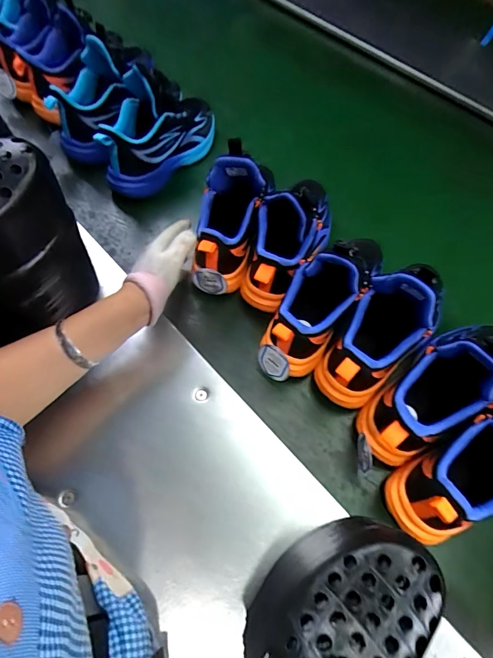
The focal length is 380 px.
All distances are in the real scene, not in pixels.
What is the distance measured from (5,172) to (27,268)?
0.097 metres

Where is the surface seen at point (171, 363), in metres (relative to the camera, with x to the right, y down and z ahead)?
(-0.097, 0.045, 0.495)

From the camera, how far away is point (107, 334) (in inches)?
16.29

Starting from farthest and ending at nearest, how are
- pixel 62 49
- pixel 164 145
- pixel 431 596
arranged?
pixel 62 49 → pixel 164 145 → pixel 431 596

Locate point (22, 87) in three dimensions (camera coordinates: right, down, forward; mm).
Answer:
(-431, -463, 735)

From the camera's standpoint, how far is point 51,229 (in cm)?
40.0

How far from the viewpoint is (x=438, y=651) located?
349 millimetres

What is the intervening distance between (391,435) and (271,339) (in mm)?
174

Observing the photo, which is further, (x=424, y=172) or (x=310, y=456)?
(x=424, y=172)

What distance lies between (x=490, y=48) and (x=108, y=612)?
1.712m

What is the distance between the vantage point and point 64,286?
46.3 centimetres

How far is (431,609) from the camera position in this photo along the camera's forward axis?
0.851ft

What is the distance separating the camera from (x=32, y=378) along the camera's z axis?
15.53 inches

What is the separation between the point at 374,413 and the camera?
433mm

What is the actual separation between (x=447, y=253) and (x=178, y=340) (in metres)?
1.127

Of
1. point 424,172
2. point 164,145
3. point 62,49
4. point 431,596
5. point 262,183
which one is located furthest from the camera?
point 424,172

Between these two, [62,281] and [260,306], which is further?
[260,306]

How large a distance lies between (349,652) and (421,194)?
1200 millimetres

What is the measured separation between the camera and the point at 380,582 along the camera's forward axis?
26.5 cm

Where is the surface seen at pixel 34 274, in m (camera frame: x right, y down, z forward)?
(-0.231, -0.060, 0.417)

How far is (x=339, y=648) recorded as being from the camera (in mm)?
244

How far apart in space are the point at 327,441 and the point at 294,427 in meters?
0.043

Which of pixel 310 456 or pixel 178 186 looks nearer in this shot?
pixel 310 456
